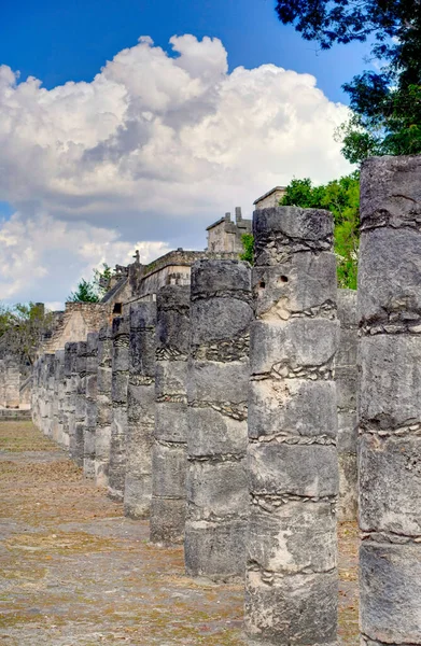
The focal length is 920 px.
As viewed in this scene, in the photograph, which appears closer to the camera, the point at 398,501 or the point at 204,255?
the point at 398,501

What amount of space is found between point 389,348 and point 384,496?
78cm

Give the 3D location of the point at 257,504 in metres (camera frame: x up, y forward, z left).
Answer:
(-1.35, 6.83, -0.35)

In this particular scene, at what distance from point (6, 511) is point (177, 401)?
12.3ft

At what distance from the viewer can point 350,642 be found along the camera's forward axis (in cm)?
654

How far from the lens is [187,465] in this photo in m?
8.89

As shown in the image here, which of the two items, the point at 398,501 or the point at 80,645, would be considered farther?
the point at 80,645

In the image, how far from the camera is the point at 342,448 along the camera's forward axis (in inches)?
472

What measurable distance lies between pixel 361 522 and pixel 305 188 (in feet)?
93.7

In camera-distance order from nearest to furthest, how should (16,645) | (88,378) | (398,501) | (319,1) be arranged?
(398,501)
(16,645)
(88,378)
(319,1)

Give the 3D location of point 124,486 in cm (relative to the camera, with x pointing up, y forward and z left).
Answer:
(-240, 1352, 127)

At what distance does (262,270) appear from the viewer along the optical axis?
7086mm

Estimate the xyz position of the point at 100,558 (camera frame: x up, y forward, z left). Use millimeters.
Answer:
(-2410, 9406, 1125)

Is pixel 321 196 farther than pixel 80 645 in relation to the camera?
Yes

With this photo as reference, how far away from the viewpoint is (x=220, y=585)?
8.36 m

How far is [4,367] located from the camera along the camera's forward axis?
136ft

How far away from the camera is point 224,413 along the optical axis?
28.7ft

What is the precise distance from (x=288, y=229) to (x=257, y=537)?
2.33 m

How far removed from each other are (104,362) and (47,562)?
22.8 feet

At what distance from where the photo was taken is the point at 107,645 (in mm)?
6281

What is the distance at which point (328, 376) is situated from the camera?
6965 millimetres

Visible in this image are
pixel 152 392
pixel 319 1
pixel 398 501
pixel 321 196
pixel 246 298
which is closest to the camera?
pixel 398 501

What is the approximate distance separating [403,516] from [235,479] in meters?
4.02
